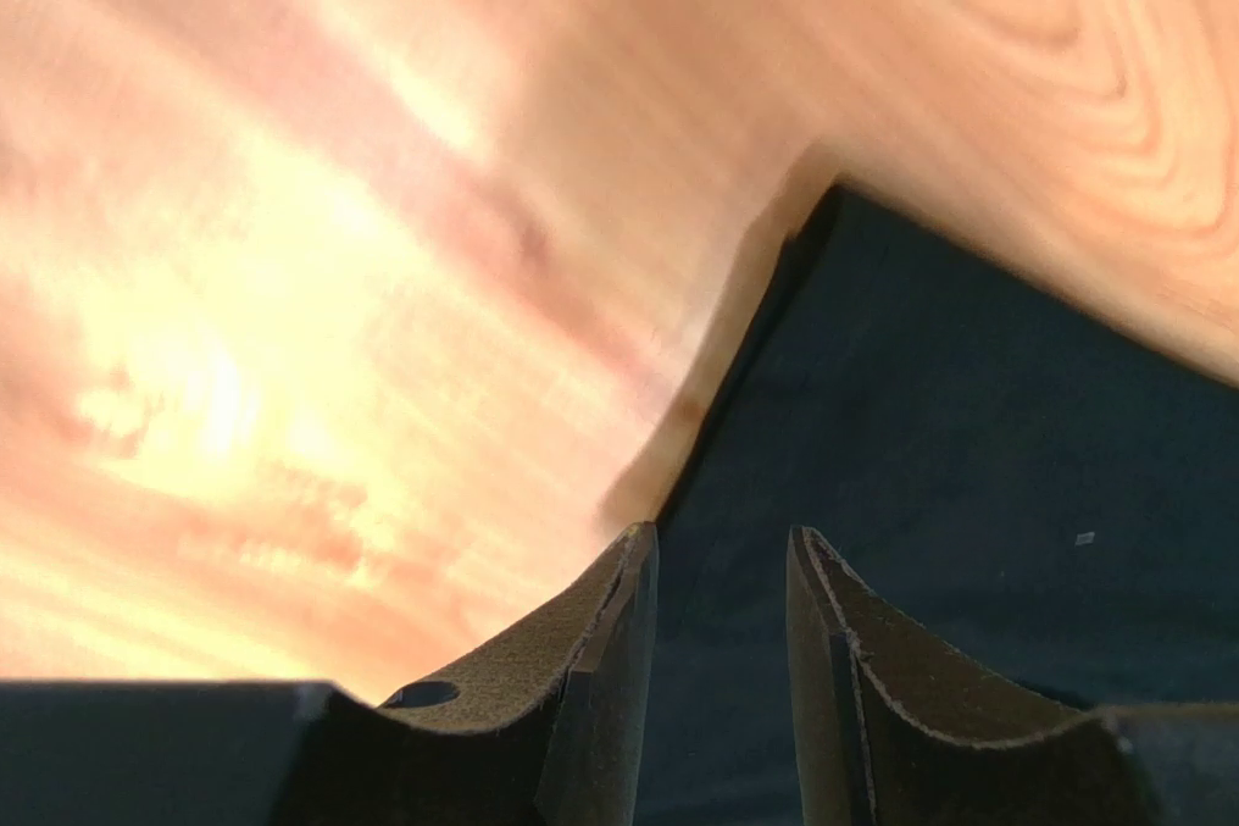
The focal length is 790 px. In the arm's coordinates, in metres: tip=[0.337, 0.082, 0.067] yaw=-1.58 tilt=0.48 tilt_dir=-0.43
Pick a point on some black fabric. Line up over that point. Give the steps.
Black fabric: pixel (1150, 547)
Where the gripper would land: (675, 422)
Offset right in the picture ≈ 0.156 m
Offset up in the picture ≈ -0.057 m
Picture right, in the arm's axes = (cos(yaw), sin(yaw)) = (cos(-1.58), sin(-1.58)) = (-0.009, -1.000)
Picture up, in the arm's axes = (-sin(yaw), cos(yaw)) = (1.000, -0.009)
Move = offset right × picture right + offset up × picture up = 0.156 × (-0.009, -1.000) + (-0.057) × (1.000, -0.009) = (-0.058, -0.155) m
Target = tip + move = (0.337, 0.082) + (-0.058, -0.155) = (0.279, -0.073) m
Distance to move = √((-0.058)² + (-0.155)²) = 0.165 m
Already lined up (within 0.02 m)? 0.165 ≥ 0.02, so no
